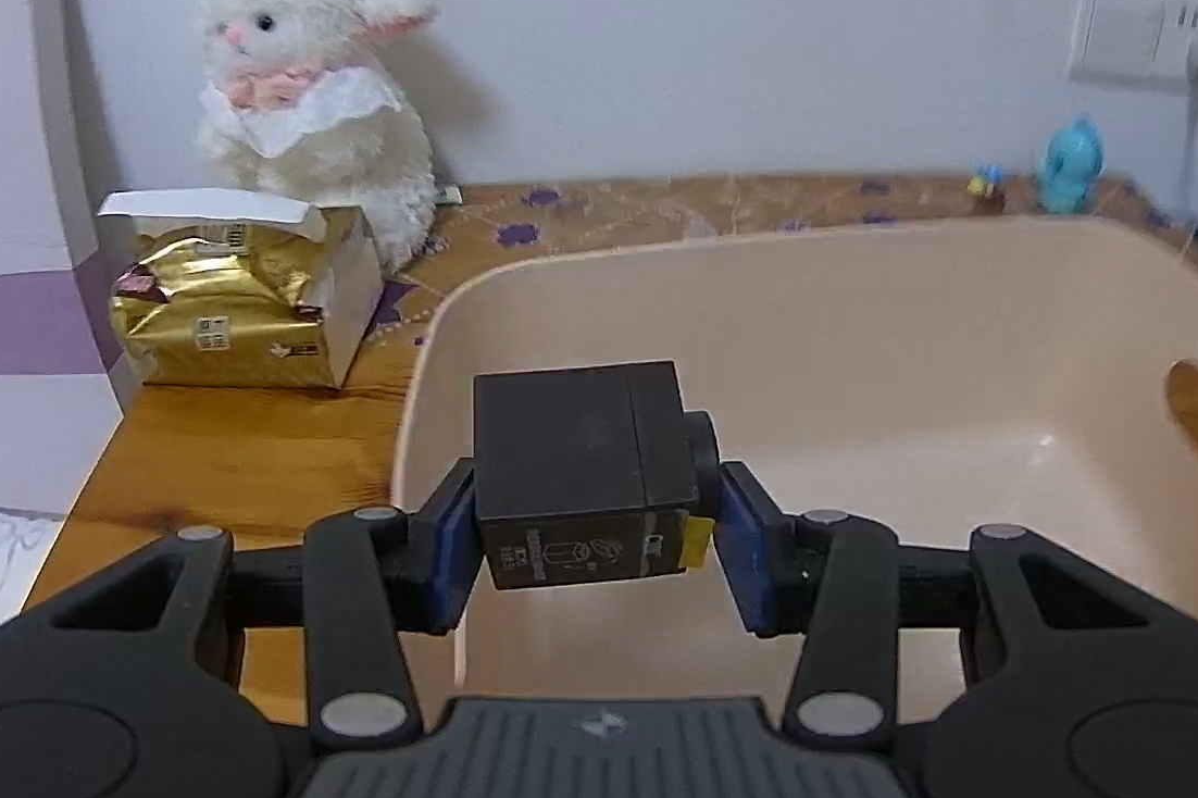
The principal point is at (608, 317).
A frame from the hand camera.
1. Locate the plush lamb in 3D relative to the camera. Output x, y, z in mm, where the axes are x right, y down, z forward.
(-172, -98, 436)
2. Suppose the camera sits at the origin with axes x right, y down, z forward. Where, in mm, is the gold tissue pack?
(-183, 6, 399)
